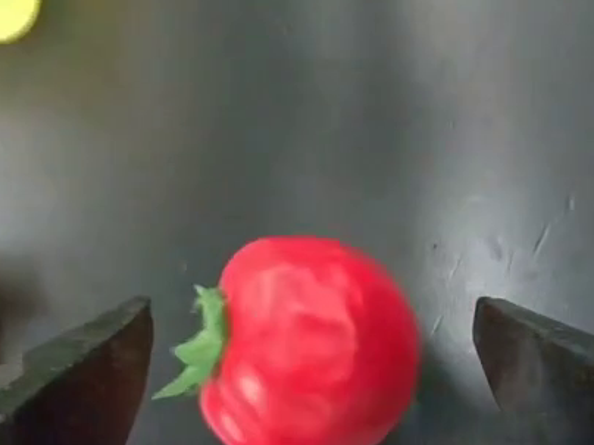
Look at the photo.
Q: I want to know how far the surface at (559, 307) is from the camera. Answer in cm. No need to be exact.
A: 17
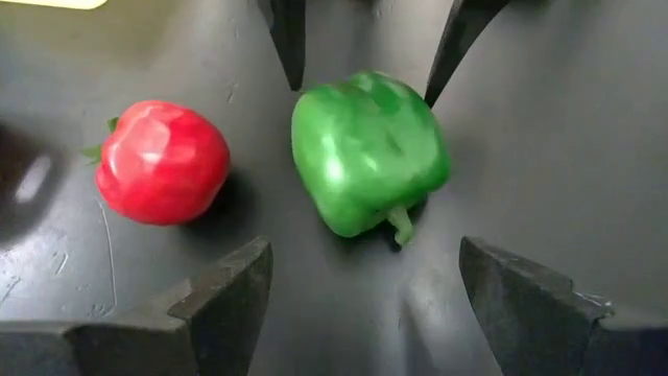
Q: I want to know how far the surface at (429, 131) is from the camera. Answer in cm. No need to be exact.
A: 16
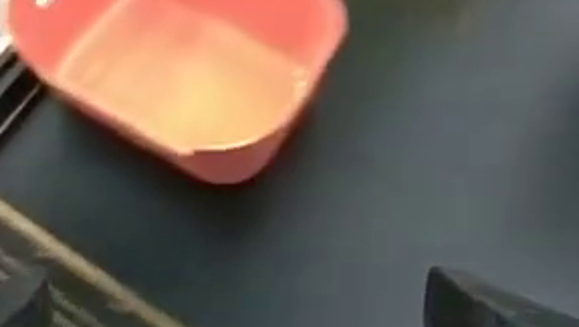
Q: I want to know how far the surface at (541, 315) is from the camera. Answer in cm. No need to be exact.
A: 9
